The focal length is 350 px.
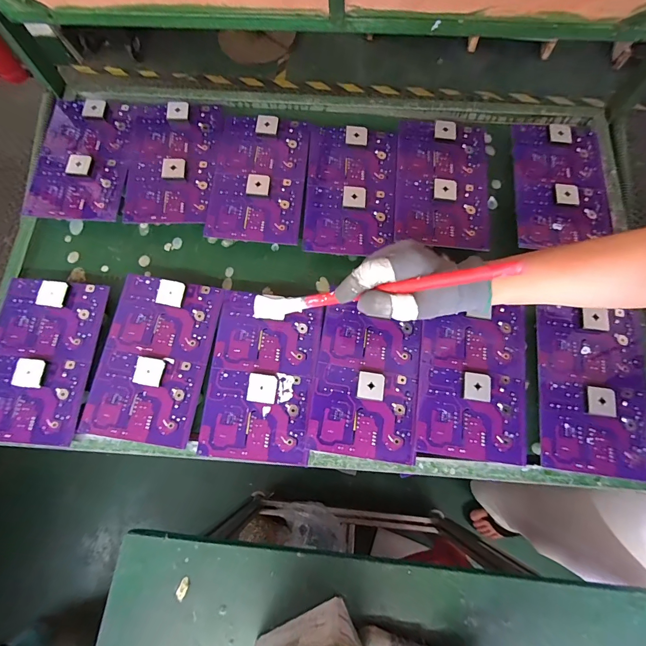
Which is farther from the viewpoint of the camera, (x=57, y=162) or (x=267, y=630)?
(x=57, y=162)

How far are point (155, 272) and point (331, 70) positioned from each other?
1.641 m

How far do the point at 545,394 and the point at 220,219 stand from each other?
0.463 meters

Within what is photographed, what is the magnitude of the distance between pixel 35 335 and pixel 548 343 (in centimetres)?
63.3

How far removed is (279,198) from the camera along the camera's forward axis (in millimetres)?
488

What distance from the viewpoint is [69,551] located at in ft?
3.718

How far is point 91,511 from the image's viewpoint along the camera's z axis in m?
1.192

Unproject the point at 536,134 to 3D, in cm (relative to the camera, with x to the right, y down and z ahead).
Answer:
(30.9, -27.3, 51.3)

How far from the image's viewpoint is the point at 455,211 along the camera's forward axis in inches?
18.92

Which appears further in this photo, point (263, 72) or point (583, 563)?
point (263, 72)

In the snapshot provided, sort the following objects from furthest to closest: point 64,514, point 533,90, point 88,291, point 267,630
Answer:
point 533,90 > point 64,514 > point 88,291 > point 267,630

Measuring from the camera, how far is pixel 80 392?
17.06 inches

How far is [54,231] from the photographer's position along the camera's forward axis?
0.507 metres

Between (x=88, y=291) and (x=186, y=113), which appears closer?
(x=88, y=291)

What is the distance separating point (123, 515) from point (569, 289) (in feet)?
4.667

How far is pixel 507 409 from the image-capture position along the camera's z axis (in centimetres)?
41.3

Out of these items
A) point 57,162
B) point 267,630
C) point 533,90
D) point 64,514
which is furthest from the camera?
point 533,90

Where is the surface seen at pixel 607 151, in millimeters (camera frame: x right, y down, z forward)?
(416, -251, 518)

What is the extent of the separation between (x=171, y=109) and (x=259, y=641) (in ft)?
2.280

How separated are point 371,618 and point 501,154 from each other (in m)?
0.648

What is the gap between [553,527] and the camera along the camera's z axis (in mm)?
606

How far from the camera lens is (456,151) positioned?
50.4 centimetres

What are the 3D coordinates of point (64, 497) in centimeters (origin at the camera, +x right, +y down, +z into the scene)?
(-87.3, 59.1, 119.4)
